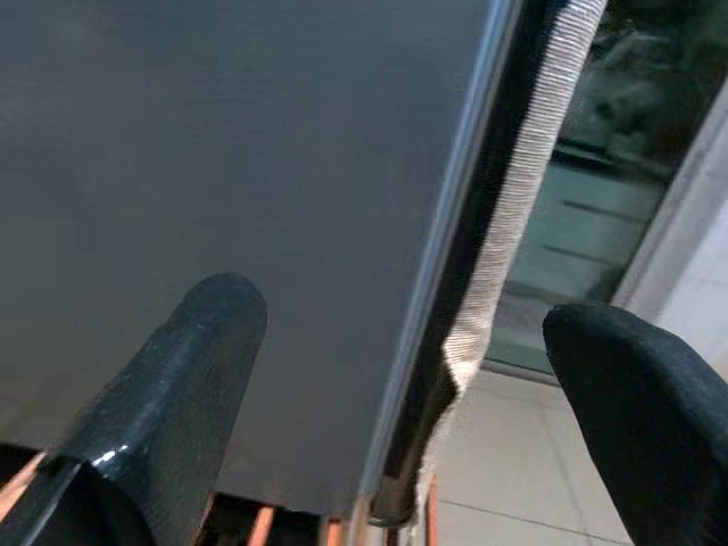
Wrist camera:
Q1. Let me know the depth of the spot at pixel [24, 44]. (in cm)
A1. Approximately 17.2 cm.

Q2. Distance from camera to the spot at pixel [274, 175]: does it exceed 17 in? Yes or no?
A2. No.

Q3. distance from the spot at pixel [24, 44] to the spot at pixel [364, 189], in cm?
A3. Approximately 13.8 cm.

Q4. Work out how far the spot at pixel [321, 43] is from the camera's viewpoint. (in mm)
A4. Approximately 164 mm.

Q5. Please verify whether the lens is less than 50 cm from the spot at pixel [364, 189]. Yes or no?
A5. Yes.

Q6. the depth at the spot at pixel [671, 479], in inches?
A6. Approximately 2.5 in.

